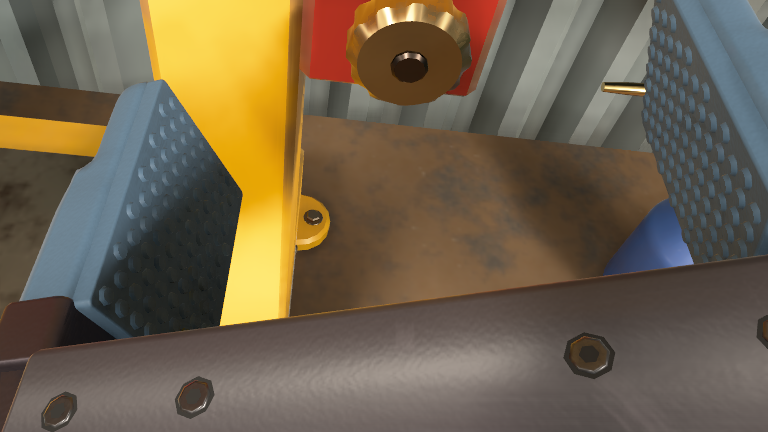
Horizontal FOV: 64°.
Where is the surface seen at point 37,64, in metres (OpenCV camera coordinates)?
(-0.313, -0.137, 0.556)

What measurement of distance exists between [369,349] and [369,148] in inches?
16.87

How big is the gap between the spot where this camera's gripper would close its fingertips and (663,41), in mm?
48

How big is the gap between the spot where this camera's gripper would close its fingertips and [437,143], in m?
0.380

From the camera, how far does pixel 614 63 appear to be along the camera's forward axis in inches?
21.69

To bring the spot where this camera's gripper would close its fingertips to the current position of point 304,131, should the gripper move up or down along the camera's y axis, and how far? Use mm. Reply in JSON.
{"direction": "up", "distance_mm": 43}

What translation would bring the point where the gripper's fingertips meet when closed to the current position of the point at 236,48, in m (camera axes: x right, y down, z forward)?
(-0.044, -0.019, 0.031)

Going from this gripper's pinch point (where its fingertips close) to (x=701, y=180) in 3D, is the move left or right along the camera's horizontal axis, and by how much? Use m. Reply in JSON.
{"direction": "right", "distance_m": 0.045}

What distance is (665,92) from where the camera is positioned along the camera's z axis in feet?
0.368

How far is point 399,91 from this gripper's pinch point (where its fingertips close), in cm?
1.3

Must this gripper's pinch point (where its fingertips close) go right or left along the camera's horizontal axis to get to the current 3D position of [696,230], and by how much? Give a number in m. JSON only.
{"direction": "right", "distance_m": 0.047}

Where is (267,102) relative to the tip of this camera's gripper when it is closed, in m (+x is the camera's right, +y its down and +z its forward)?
(-0.039, -0.008, 0.046)

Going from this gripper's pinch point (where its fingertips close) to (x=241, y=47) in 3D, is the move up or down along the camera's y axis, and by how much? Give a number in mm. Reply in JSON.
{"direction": "up", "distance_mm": 20}

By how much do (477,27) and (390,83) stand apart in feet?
0.108

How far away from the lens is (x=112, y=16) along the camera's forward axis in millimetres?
516

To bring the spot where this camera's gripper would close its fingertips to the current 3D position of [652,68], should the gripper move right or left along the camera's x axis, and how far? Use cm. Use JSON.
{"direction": "right", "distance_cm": 4.5}

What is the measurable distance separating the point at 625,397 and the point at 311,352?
0.033 m

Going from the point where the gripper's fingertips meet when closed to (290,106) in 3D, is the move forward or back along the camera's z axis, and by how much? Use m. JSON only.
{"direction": "forward", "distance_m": 0.049}

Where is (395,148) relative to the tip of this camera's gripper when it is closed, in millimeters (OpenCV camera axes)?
(3, -30, 366)

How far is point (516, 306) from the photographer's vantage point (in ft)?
0.217
